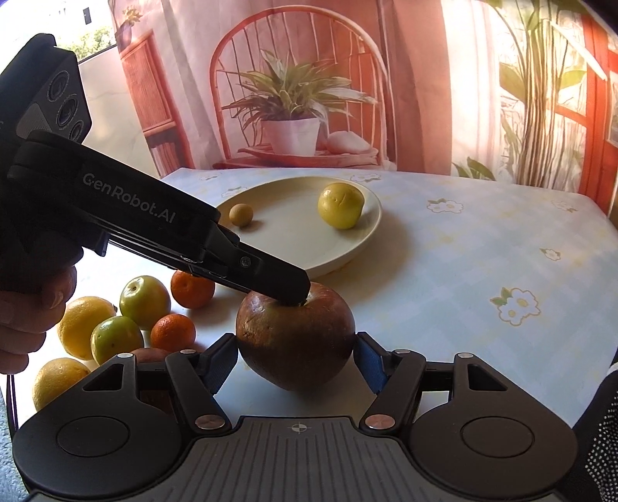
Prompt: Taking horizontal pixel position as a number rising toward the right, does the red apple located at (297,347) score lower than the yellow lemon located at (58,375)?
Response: No

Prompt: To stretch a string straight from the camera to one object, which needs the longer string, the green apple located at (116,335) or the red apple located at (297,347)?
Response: The green apple

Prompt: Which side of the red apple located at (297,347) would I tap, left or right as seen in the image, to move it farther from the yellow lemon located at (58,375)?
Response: Left

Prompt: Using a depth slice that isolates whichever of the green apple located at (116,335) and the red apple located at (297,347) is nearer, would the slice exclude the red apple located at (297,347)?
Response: No

